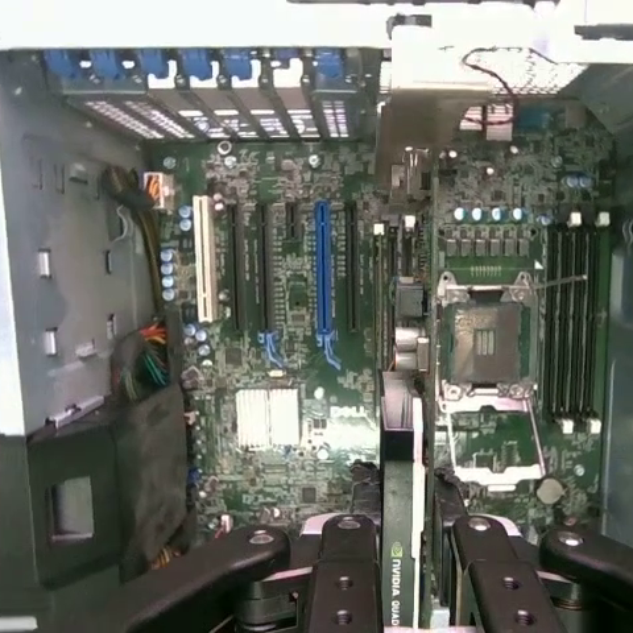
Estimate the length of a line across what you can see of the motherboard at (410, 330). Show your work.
Actual size ≈ 30.4 cm
Edge pixels: (185, 346), (605, 318)
Size in the image = sqrt((605 - 185)^2 + (346 - 318)^2) = 421 px
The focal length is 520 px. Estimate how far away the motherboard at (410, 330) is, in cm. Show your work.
Depth = focal length * actual size / size in the image = 520 * 30.4 / 421 = 37.5 cm
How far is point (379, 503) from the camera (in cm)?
12.8
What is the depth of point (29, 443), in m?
0.231
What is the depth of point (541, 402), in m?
0.383
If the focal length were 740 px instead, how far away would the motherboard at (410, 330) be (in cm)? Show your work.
Depth = focal length * actual size / size in the image = 740 * 30.4 / 421 = 53.4 cm
